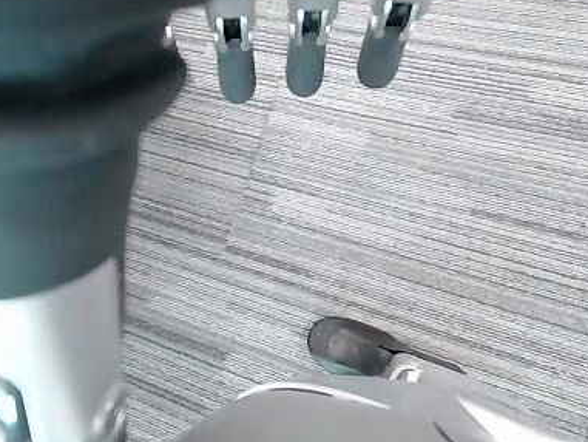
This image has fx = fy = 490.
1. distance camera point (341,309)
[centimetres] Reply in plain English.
Close to 57.6 centimetres.
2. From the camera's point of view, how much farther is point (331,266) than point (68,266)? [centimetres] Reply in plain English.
About 53.2 centimetres.
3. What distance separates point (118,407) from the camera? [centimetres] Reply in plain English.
7.9 centimetres from the camera.
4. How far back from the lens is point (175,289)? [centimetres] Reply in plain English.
Somewhere near 59.4 centimetres.
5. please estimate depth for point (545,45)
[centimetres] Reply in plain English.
66.1 centimetres or so.
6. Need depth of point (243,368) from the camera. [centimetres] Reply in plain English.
About 55.9 centimetres.
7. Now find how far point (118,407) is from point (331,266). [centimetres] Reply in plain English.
Around 52.0 centimetres, point to point.
